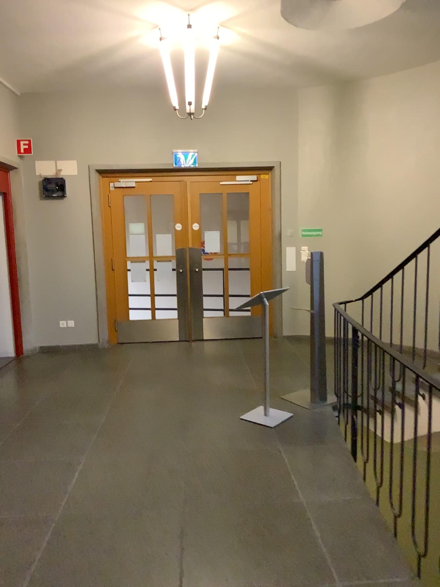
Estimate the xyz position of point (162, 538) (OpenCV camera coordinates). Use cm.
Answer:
(-28, 127, 245)

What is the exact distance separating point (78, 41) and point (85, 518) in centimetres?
399

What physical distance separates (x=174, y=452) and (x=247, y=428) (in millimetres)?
658

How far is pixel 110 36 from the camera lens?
172 inches

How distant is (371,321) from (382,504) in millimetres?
1668

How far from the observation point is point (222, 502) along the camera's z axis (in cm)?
277

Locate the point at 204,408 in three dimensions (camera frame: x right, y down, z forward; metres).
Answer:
(-0.13, 1.06, 4.24)

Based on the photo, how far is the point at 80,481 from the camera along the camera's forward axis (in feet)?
9.91

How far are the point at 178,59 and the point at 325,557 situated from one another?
399 cm

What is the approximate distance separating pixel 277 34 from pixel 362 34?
769mm

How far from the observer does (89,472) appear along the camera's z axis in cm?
313

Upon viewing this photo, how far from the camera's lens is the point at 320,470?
10.1 ft

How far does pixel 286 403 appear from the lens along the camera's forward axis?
14.1ft

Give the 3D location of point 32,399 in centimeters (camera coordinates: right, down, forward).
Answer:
(-176, 105, 456)

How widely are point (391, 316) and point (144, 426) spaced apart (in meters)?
2.10

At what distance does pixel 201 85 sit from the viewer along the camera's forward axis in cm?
437

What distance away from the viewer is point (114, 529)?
2523 millimetres

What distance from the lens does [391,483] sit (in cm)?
268
